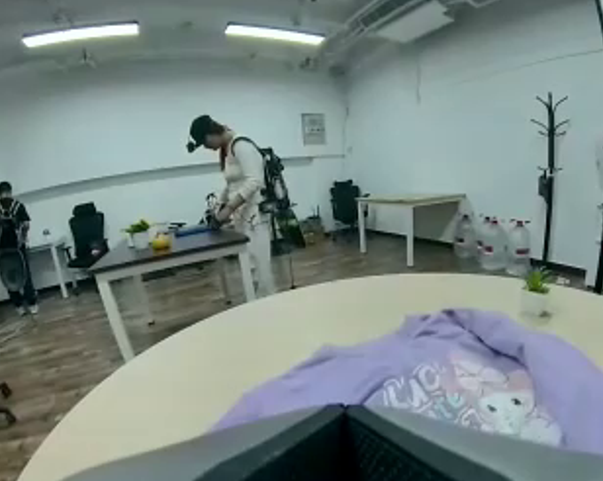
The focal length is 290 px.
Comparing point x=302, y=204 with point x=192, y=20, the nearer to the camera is point x=192, y=20.
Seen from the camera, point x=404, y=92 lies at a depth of 3.86 meters.
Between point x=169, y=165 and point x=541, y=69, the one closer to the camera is point x=541, y=69.
